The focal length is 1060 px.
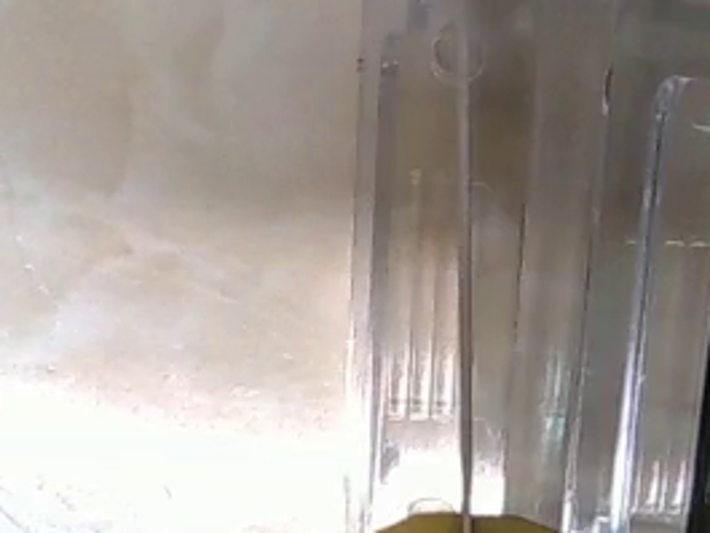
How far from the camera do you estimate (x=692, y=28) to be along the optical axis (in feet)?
0.383

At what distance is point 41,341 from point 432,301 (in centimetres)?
5.0

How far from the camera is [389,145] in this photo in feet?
0.426

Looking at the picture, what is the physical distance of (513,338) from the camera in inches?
5.40

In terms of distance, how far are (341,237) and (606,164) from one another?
0.113 feet

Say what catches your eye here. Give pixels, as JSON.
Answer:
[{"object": "clear stand", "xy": [518, 188]}]

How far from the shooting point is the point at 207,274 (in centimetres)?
13.6

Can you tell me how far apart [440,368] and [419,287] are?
1.1 centimetres

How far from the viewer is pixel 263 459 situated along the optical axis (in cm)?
14.4

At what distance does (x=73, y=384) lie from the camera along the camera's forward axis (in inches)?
5.58

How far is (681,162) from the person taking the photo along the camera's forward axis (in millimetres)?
125

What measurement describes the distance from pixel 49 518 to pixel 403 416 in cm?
4.9

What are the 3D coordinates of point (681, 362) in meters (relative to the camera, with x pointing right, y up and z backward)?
(0.042, -0.012, -0.134)

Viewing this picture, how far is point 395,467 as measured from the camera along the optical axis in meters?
0.144

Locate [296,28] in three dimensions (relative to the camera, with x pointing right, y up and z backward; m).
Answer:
(-0.007, 0.029, -0.126)
